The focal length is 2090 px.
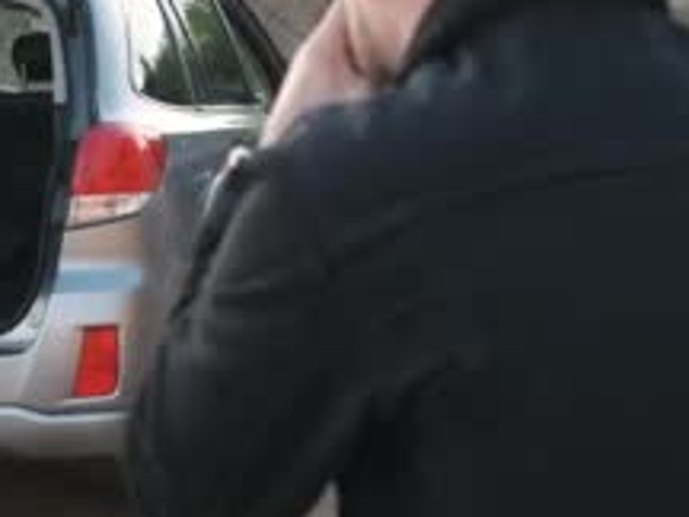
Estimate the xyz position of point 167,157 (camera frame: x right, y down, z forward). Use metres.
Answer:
(-0.44, -0.25, 5.19)

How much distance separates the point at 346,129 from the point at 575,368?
0.24 metres

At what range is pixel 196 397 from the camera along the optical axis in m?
1.59

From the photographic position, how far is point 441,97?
1525 mm

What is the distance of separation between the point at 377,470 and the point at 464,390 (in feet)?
0.46

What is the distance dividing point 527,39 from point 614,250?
7.0 inches

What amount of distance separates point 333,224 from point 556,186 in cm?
16

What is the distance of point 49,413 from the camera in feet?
16.3

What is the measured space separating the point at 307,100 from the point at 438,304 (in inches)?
12.0

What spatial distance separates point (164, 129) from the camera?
5.27 meters

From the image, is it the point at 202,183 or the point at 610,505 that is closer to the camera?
the point at 610,505

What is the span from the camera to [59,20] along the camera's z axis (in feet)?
17.4

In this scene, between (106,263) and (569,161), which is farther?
(106,263)

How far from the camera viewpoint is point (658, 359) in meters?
1.50

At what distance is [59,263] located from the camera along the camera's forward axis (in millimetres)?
5004

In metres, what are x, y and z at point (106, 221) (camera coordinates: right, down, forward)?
(-0.57, -0.09, 5.00)

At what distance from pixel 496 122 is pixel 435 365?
0.59 ft

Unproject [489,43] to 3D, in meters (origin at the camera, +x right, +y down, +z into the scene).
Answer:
(0.11, -0.16, 1.56)

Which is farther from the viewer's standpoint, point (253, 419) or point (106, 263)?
point (106, 263)

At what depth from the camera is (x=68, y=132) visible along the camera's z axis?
16.8 feet

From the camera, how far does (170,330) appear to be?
5.46ft
